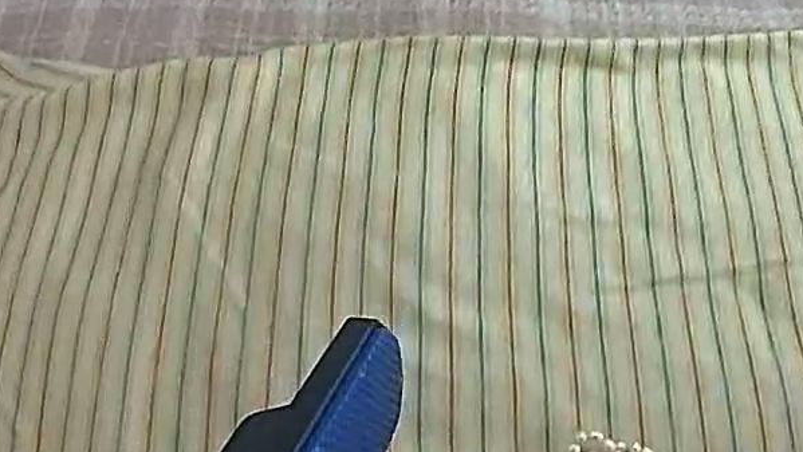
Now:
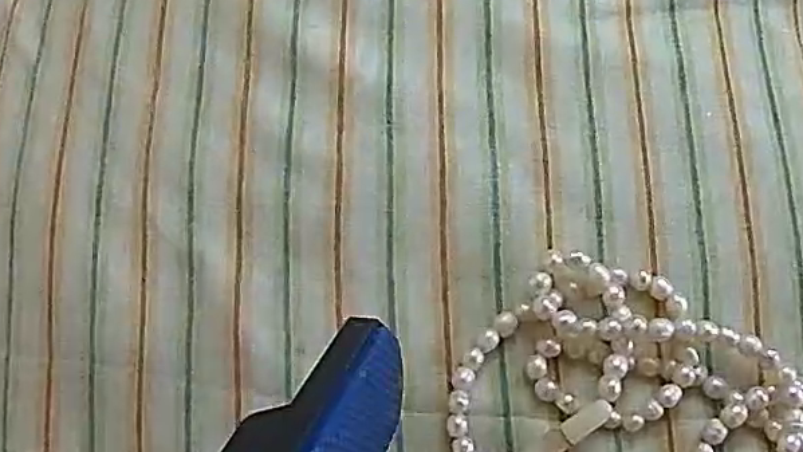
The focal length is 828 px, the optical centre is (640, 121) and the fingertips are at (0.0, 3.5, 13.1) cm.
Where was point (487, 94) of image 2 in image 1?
[540, 340]
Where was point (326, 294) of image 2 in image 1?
out of view
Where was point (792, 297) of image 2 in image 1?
out of view
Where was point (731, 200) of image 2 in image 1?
[690, 403]
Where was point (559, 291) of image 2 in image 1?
out of view
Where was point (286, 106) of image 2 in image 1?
[417, 347]
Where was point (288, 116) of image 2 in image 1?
[419, 353]
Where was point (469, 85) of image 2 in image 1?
[529, 335]
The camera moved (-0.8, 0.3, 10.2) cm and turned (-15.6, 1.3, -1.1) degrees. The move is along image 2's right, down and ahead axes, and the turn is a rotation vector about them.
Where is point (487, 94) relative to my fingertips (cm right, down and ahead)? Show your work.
In image 1: (540, 340)
Lens distortion: small
Corrected for the turn = (540, 340) rotated by (15.6, -1.3, 1.1) degrees = (522, 108)
Shift in x = 522 − 487 = 35 px
Pixels from centre = 522 − 640 = -118 px
Depth = (focal length × move right − pixels from centre × move ahead) ÷ shift = (828 × (-0.8) − (-118) × 10.2) ÷ 35 = (-662.4 − (-1203.6)) ÷ 35 = 541.2 ÷ 35 = 15.5 cm
Right of the camera = (x − centre x) × depth ÷ focal length = (487 − 640) × 15.5 ÷ 828 = -2.9 cm
Down from the camera = (y − centre y) × depth ÷ focal length = (94 − 121) × 15.5 ÷ 828 = -0.5 cm
From the fingertips = (right, down, depth) − fingertips = (-2.9, -0.5, 15.5) − (0.0, 3.5, 13.1) = (-2.9, -4.0, 2.4) cm
Is that point where the fingertips would close? no
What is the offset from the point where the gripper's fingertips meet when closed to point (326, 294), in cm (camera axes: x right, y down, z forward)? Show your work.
In image 1: out of view, so can't triangulate
Depth ≈ 13.1 cm
Right of the camera ≈ -5.3 cm
Down from the camera ≈ 2.9 cm
From the fingertips = (right, down, depth) − fingertips = (-5.3, 2.9, 13.1) − (0.0, 3.5, 13.1) = (-5.3, -0.6, 0.0) cm
Is that point where the fingertips would close? no
